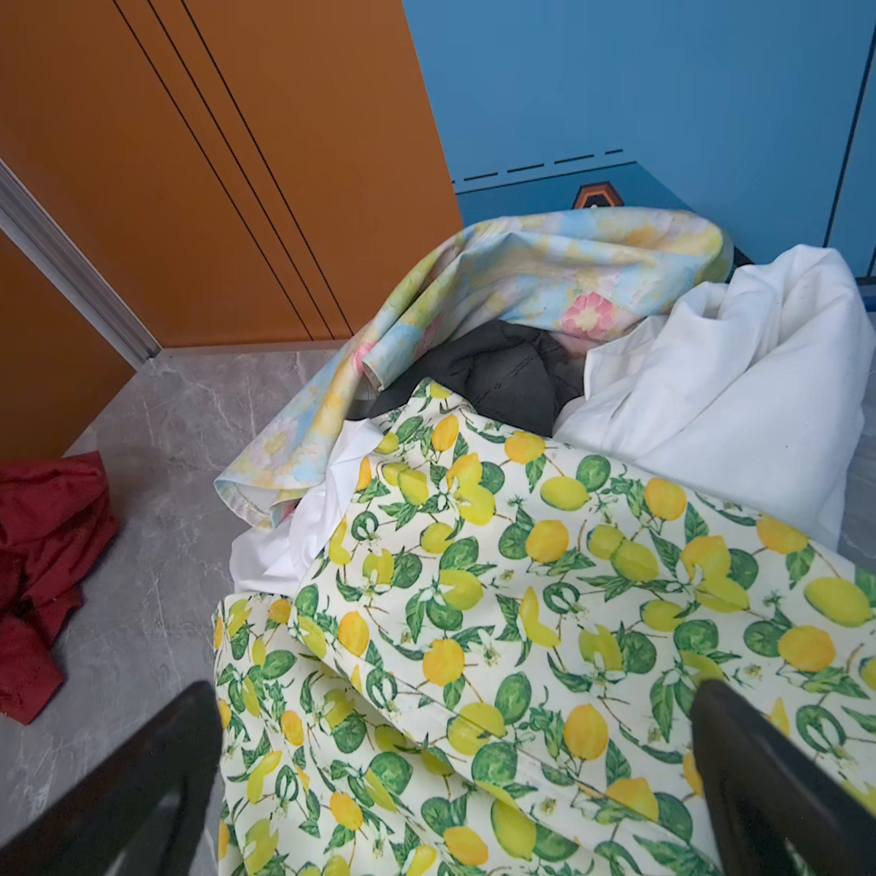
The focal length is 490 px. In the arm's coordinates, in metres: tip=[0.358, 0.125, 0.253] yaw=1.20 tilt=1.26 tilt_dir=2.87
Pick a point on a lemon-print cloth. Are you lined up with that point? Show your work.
Lemon-print cloth: pixel (528, 606)
Going straight down, the gripper lands at: (568, 834)
Gap right in the picture ≈ -0.004 m
Gap up in the picture ≈ 0.091 m
Picture right, in the arm's axes = (cos(yaw), sin(yaw)) = (cos(1.20), sin(1.20)) = (0.362, 0.932)
Picture up, in the arm's axes = (-sin(yaw), cos(yaw)) = (-0.932, 0.362)
Move = gap right · picture right + gap up · picture up = -0.004 · (0.362, 0.932) + 0.091 · (-0.932, 0.362) = (-0.086, 0.029) m
Target = tip + move = (0.358, 0.125) + (-0.086, 0.029) = (0.272, 0.154) m
Length of the move = √((-0.086)² + 0.029²) = 0.091 m
Lined up (within 0.02 m)? 0.091 ≥ 0.02, so no
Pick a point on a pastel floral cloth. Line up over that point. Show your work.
Pastel floral cloth: pixel (528, 265)
Going straight down, the gripper lands at: (568, 834)
Gap right in the picture ≈ 0.032 m, ignoring height (the point only appears left of the landing spot because of the viewpoint)
Gap up in the picture ≈ 0.350 m
Picture right, in the arm's axes = (cos(yaw), sin(yaw)) = (cos(1.20), sin(1.20)) = (0.362, 0.932)
Picture up, in the arm's axes = (-sin(yaw), cos(yaw)) = (-0.932, 0.362)
Move = gap right · picture right + gap up · picture up = 0.032 · (0.362, 0.932) + 0.350 · (-0.932, 0.362) = (-0.315, 0.157) m
Target = tip + move = (0.358, 0.125) + (-0.315, 0.157) = (0.043, 0.282) m
Length of the move = √((-0.315)² + 0.157²) = 0.352 m
Lined up before moving (within 0.02 m)? 0.352 ≥ 0.02, so no
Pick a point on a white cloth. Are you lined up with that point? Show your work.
White cloth: pixel (742, 380)
Going straight down, the gripper lands at: (568, 834)
Gap right in the picture ≈ 0.136 m
Gap up in the picture ≈ 0.180 m
Picture right, in the arm's axes = (cos(yaw), sin(yaw)) = (cos(1.20), sin(1.20)) = (0.362, 0.932)
Picture up, in the arm's axes = (-sin(yaw), cos(yaw)) = (-0.932, 0.362)
Move = gap right · picture right + gap up · picture up = 0.136 · (0.362, 0.932) + 0.180 · (-0.932, 0.362) = (-0.119, 0.192) m
Target = tip + move = (0.358, 0.125) + (-0.119, 0.192) = (0.239, 0.317) m
Length of the move = √((-0.119)² + 0.192²) = 0.226 m
Lined up (within 0.02 m)? 0.226 ≥ 0.02, so no
